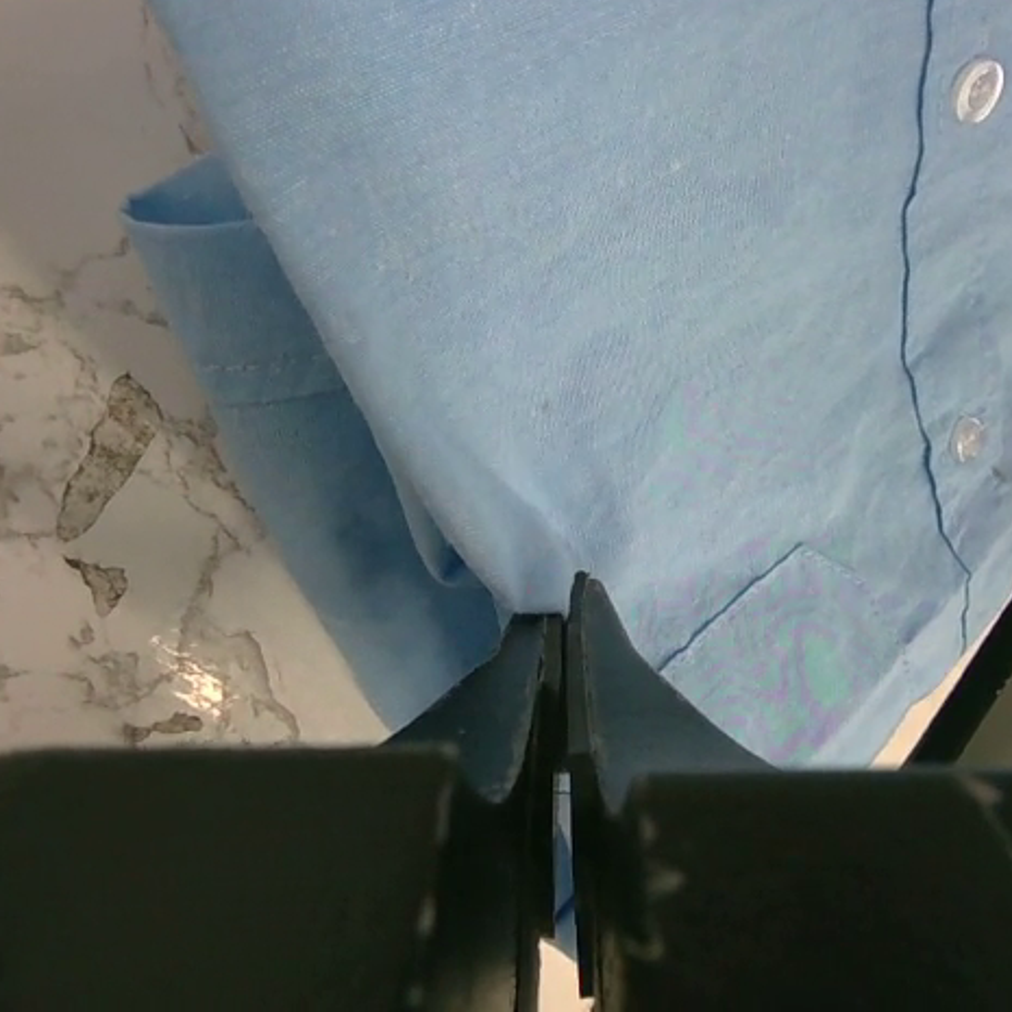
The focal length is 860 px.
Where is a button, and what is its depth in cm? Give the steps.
Pixel: (980, 85)
Edge pixels: (980, 59), (980, 122)
Size in pixels = 122 - 59 = 63 px
Actual size ~ 1.3 cm
Depth = focal length * actual size / size in pixels = 860 * 1.3 / 63 = 17.7 cm
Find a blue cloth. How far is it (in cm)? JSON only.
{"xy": [660, 266], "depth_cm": 14.6}
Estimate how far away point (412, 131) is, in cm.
11.0
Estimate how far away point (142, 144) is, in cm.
12.3
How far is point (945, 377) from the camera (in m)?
0.198
